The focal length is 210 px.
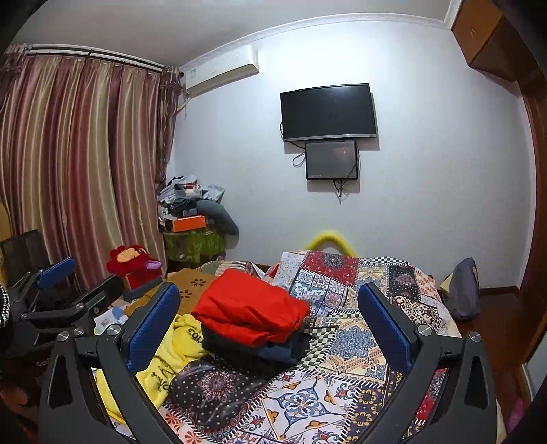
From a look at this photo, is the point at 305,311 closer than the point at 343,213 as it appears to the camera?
Yes

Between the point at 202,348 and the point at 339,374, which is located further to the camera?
the point at 202,348

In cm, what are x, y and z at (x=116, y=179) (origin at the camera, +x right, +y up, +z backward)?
(-131.3, 41.3, -147.2)

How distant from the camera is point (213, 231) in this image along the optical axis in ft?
6.146

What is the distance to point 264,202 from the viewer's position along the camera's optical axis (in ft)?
5.993

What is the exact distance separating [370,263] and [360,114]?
42.06 inches

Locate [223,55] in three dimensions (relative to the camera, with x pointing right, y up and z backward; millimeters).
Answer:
(-416, 1655, -1504)

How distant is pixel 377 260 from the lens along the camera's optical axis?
0.896m

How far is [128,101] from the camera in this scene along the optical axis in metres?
1.410

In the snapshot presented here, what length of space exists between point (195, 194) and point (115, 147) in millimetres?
897

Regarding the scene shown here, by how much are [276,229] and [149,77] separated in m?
2.129

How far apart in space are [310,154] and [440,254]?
133.4cm

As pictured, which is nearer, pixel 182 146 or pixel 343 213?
pixel 343 213

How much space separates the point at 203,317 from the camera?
1.430 feet

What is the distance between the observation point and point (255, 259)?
6.530ft

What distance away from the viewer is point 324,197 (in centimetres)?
159.2

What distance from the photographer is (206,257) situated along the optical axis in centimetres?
179.4

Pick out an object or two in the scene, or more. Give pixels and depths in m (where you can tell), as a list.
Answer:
- grey bag (462, 290)
- yellow garment (164, 359): 0.437 m
- red garment (251, 309): 0.439 m
- bedspread (342, 386): 0.331 m
